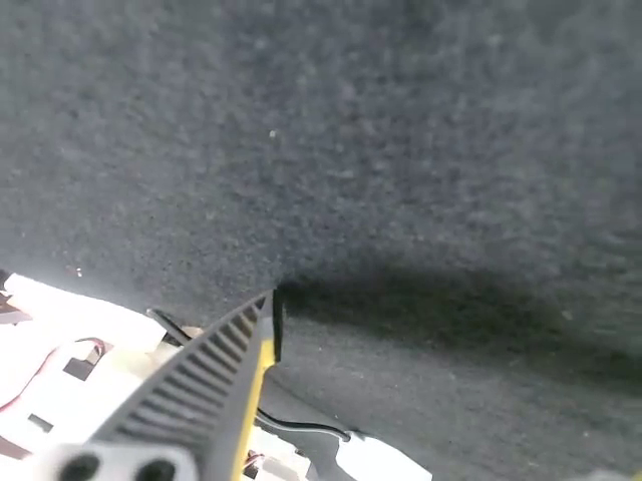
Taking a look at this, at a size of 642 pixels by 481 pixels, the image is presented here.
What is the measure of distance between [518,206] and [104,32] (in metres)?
0.067

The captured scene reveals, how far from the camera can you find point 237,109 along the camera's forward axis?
73 millimetres

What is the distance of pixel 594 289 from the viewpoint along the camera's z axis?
2.88 inches

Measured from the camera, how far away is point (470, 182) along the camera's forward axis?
6.5 cm

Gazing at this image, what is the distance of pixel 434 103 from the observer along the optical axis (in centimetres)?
5.7

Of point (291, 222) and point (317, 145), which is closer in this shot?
point (317, 145)

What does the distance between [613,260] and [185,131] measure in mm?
73

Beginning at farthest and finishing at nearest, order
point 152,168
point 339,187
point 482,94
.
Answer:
point 152,168
point 339,187
point 482,94

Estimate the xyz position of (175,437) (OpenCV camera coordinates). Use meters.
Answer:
(-0.023, 0.035, 0.080)

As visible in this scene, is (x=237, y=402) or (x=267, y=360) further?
(x=267, y=360)

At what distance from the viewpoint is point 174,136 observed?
8.7cm

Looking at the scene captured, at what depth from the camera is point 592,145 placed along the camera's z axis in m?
0.053

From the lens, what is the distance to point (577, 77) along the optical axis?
0.048 metres

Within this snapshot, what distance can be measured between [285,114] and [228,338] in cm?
5.8

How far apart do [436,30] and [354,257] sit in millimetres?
53

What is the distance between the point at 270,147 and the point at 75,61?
0.038 meters

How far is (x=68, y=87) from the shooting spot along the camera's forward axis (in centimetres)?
8.8

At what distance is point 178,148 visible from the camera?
9.0cm

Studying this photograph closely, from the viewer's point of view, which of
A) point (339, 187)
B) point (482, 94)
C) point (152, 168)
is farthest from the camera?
point (152, 168)

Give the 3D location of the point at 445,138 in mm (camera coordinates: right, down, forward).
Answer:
(18, -13, 61)

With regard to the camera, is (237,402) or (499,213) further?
(237,402)

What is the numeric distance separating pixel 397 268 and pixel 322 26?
5.2 centimetres

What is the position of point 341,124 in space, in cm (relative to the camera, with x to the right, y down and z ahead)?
(0.5, -1.6, 6.6)
